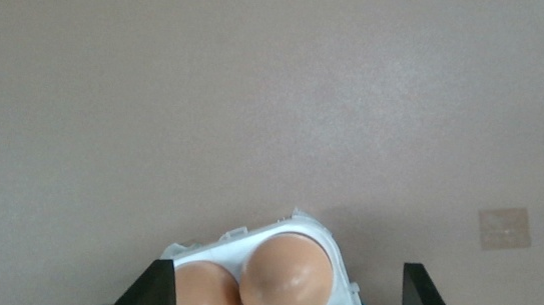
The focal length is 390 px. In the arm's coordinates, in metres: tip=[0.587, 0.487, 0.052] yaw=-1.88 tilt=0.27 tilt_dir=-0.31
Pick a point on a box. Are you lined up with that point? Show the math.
Box: pixel (336, 264)
Going straight down, the gripper lands at: (293, 266)
Gap right in the picture ≈ 0.020 m
Gap up in the picture ≈ -0.005 m
Picture right, in the arm's axes = (cos(yaw), sin(yaw)) = (cos(-1.88), sin(-1.88)) = (-0.304, -0.953)
Picture up, in the arm's axes = (-sin(yaw), cos(yaw)) = (0.953, -0.304)
Move = gap right * picture right + gap up * picture up = 0.020 * (-0.304, -0.953) + (-0.005) * (0.953, -0.304) = (-0.011, -0.018) m
Target = tip + move = (0.587, 0.487) + (-0.011, -0.018) = (0.576, 0.469) m
Length of the move = sqrt((-0.011)^2 + (-0.018)^2) = 0.021 m
Lined up (within 0.02 m)? 0.021 >= 0.02, so no
